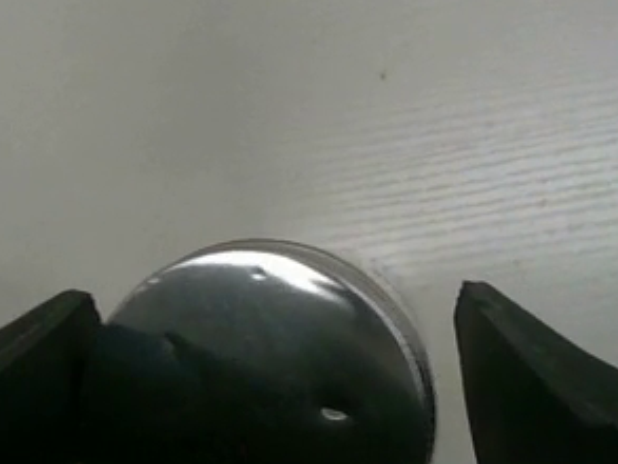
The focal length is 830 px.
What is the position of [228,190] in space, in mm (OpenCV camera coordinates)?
(-28, -14, 286)

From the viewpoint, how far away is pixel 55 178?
0.294 metres

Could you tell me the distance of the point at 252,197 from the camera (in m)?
0.285

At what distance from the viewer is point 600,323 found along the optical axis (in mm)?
269

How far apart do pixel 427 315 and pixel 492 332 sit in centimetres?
15.7

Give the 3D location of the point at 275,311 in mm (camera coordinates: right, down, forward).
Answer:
(-5, 12, 129)

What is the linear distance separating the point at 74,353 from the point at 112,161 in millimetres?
168

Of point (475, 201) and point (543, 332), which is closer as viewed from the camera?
point (543, 332)

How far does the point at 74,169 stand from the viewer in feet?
0.962

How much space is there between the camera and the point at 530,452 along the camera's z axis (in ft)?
0.331

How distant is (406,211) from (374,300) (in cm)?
15.1

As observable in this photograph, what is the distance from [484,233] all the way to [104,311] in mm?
133

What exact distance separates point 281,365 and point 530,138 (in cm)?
17.3

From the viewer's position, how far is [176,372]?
0.130 metres

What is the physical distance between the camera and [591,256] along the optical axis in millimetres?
270

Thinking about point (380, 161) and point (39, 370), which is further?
point (380, 161)

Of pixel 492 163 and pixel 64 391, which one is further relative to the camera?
pixel 492 163

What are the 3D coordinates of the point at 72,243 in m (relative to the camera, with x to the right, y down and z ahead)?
(-0.083, 0.004, 0.292)

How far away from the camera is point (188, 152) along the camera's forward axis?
0.946ft

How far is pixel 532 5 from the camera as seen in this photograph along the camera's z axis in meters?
0.276

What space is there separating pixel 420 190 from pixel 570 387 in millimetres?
185
